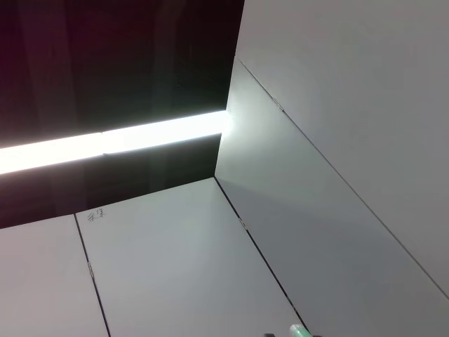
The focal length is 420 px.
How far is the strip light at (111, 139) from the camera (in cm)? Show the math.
Physical size ≈ 11.8 cm
Endpoints: (110, 130), (114, 153)
Size in pixels = sqrt((114 - 110)^2 + (153 - 130)^2) = 23 px
Distance = focal length * physical size / size in pixels = 420 * 11.8 / 23 = 215.5 cm
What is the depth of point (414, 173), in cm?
61.3
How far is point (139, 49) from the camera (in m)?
2.06
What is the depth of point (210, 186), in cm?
130.0
